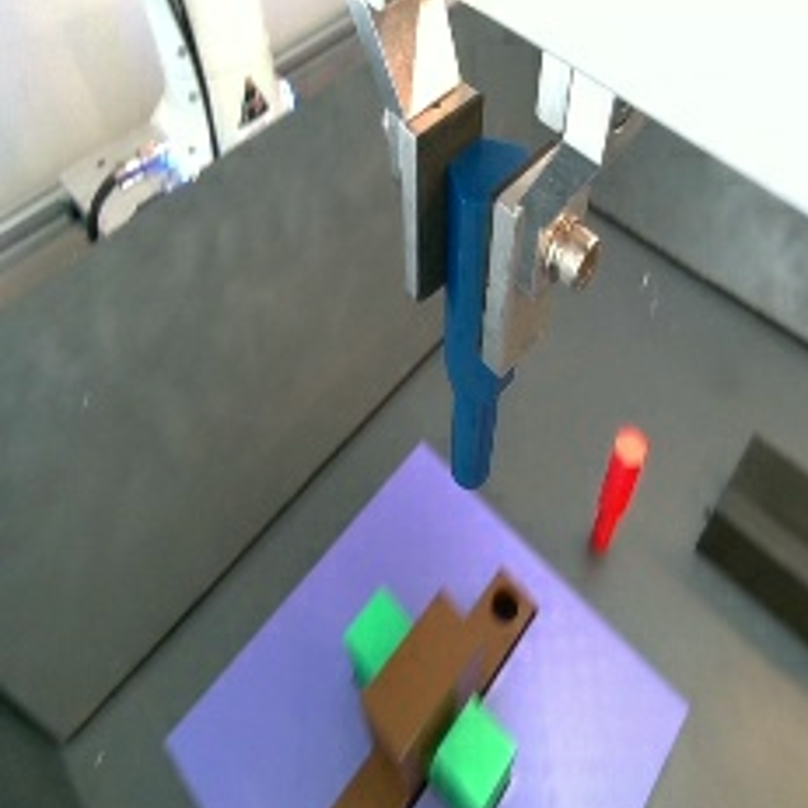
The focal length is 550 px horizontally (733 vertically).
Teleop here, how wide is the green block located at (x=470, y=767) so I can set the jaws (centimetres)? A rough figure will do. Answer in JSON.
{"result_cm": 4}
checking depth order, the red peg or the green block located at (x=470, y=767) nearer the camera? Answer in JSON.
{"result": "green block"}
